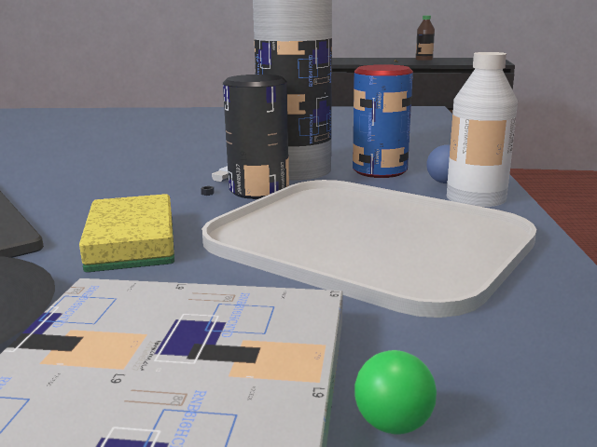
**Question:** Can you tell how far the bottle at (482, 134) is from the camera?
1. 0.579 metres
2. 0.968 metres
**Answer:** 1

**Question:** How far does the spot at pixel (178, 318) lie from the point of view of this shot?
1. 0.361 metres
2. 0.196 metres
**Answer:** 1

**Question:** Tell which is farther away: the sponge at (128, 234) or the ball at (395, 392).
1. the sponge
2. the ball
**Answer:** 1

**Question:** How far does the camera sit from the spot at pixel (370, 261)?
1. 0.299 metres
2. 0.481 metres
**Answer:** 2

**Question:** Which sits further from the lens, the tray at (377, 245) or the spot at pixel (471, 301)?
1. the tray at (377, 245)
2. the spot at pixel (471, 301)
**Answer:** 1

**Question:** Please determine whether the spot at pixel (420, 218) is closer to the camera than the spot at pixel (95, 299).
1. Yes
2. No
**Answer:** 2

